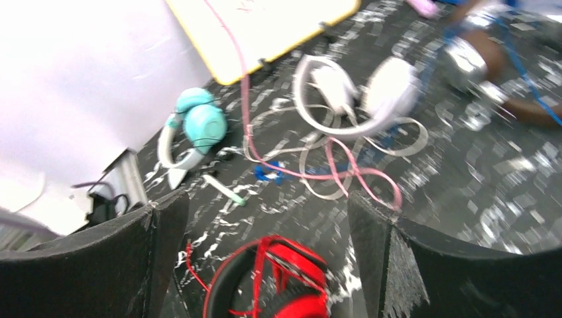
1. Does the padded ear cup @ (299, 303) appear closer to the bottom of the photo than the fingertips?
Yes
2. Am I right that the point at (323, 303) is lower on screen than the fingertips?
Yes
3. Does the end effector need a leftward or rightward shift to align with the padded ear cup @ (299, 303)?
Right
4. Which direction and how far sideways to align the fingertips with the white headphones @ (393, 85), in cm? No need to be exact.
Right 17 cm
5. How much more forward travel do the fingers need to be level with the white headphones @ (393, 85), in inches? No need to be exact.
10 in
